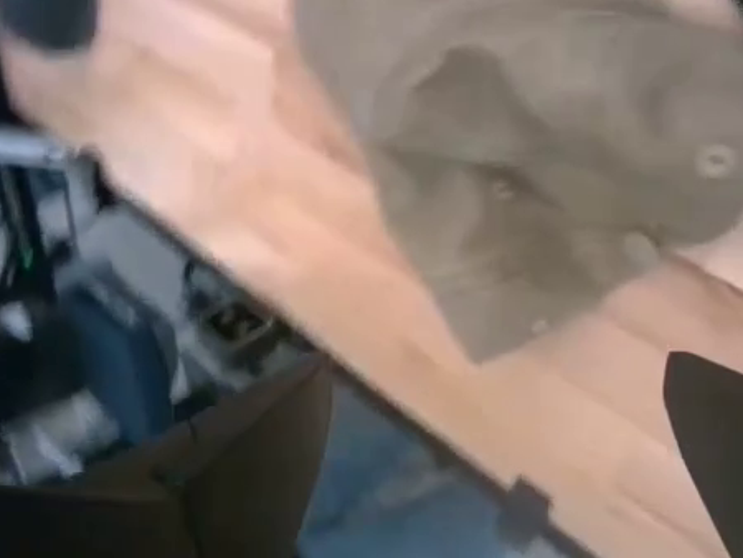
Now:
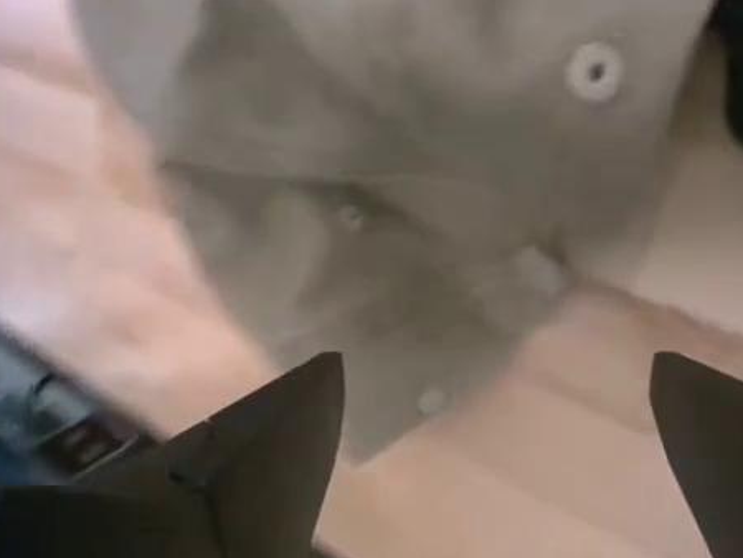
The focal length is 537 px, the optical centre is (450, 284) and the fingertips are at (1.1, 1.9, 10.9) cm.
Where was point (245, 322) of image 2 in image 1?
[412, 260]
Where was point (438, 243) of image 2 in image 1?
[563, 215]
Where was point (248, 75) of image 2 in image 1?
[461, 100]
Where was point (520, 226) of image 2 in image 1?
[633, 218]
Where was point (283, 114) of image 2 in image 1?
[479, 125]
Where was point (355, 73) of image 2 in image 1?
[557, 127]
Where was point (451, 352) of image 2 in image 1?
[558, 295]
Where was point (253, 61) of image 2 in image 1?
[468, 93]
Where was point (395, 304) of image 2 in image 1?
[524, 258]
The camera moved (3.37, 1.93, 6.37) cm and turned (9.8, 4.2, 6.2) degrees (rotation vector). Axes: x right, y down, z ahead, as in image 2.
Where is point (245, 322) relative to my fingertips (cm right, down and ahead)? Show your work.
Same point in image 1: (412, 260)
Lens distortion: small
Without the rotation = (412, 260) rotated by (-9.8, -4.2, -6.2) degrees = (374, 359)
Parallax in x = 374 - 245 = 129 px
Pixels from centre = 374 - 450 = -76 px
Depth = (focal length · move right - pixels from centre · move ahead) / parallax = (537 · 3.37 - (-76) · 6.37) / 129 = (1809.69 - (-484.12)) / 129 = 2293.81 / 129 = 17.8 cm
Right of the camera = (x - centre x) · depth / focal length = (245 - 450) · 17.8 / 537 = -6.8 cm
Down from the camera = (y - centre y) · depth / focal length = (322 - 284) · 17.8 / 537 = 1.3 cm
Offset = (right, down, depth) - fingertips = (-6.8, 1.3, 17.8) - (1.1, 1.9, 10.9) = (-7.9, -0.6, 6.9) cm
Would the fingertips close on that exact spot? no
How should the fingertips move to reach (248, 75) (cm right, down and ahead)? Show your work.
Same point in image 1: (461, 100)
Lens distortion: small
Without the rotation = (461, 100) rotated by (-9.8, -4.2, -6.2) degrees = (408, 199)
Parallax in x = 408 - 248 = 160 px
Pixels from centre = 408 - 450 = -42 px
Depth = (focal length · move right - pixels from centre · move ahead) / parallax = (537 · 3.37 - (-42) · 6.37) / 160 = (1809.69 - (-267.54)) / 160 = 2077.23 / 160 = 13.0 cm
Right of the camera = (x - centre x) · depth / focal length = (248 - 450) · 13.0 / 537 = -4.9 cm
Down from the camera = (y - centre y) · depth / focal length = (75 - 284) · 13.0 / 537 = -5.1 cm
Offset = (right, down, depth) - fingertips = (-4.9, -5.1, 13.0) - (1.1, 1.9, 10.9) = (-6.0, -7.0, 2.1) cm
Would the fingertips close on that exact spot? no
